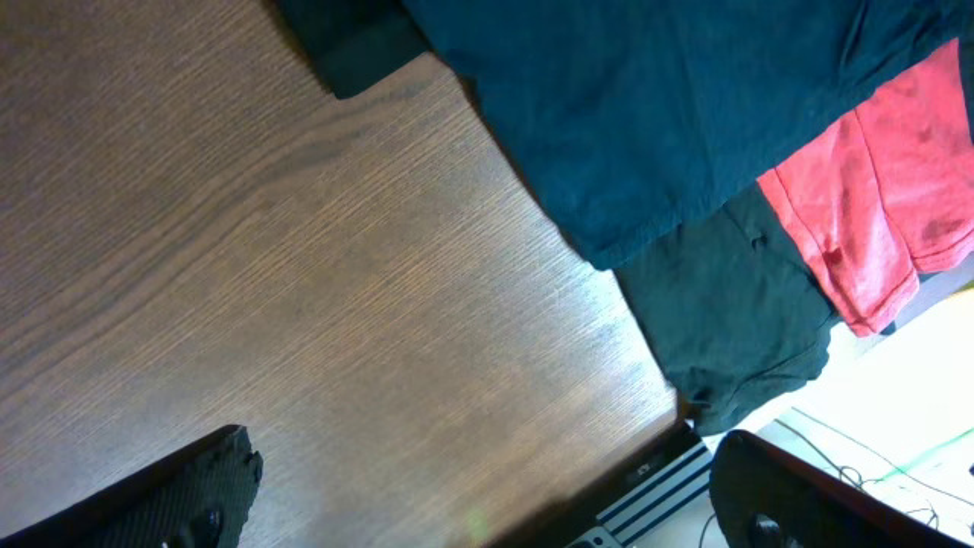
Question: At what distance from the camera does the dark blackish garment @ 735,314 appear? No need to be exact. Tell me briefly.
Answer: Approximately 34 cm.

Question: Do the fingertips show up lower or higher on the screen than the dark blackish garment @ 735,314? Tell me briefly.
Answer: In the photo, the fingertips appear lower than the dark blackish garment @ 735,314.

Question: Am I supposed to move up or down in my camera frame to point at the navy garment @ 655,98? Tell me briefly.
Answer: It's up.

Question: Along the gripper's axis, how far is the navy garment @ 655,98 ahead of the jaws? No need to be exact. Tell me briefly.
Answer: Approximately 20 cm.

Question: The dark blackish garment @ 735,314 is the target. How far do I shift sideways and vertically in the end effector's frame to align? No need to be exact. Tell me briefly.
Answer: Go 17 cm right and 10 cm down.

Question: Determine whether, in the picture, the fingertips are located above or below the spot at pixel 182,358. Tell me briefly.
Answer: The fingertips appear below the spot at pixel 182,358 in the picture.

